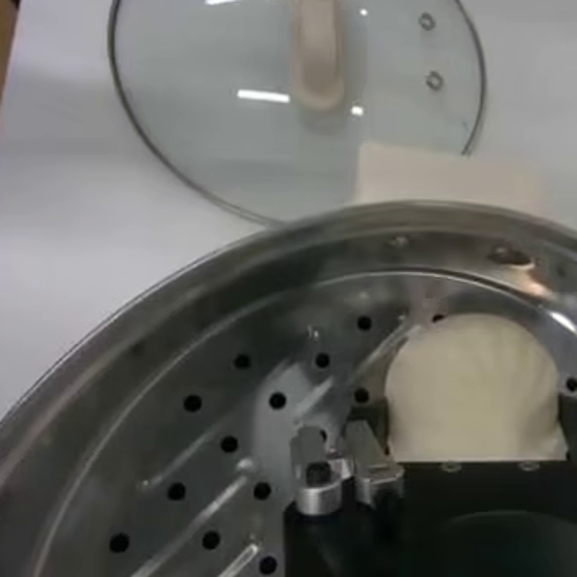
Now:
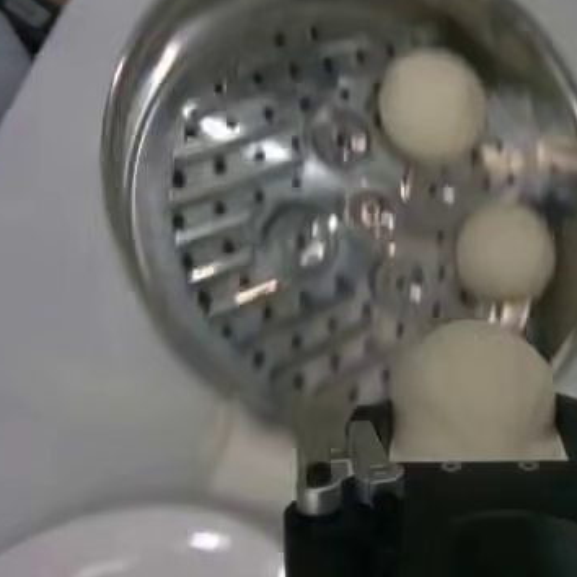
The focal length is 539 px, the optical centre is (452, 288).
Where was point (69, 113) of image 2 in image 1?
out of view
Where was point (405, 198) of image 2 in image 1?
hidden
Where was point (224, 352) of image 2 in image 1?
out of view
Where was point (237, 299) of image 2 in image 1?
out of view
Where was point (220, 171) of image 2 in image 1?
out of view
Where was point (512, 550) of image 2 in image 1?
on the gripper
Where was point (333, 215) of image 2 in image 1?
out of view
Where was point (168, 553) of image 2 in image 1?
out of view
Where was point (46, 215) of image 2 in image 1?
out of view
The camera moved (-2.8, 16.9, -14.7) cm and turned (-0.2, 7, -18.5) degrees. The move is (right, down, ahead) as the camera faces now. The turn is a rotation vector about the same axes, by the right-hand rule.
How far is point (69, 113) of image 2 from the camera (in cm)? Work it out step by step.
Same point in image 1: out of view, so can't triangulate
Depth ~ 42.4 cm
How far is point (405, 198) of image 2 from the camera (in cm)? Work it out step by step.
Same point in image 1: hidden, so can't triangulate
Depth ~ 37.7 cm
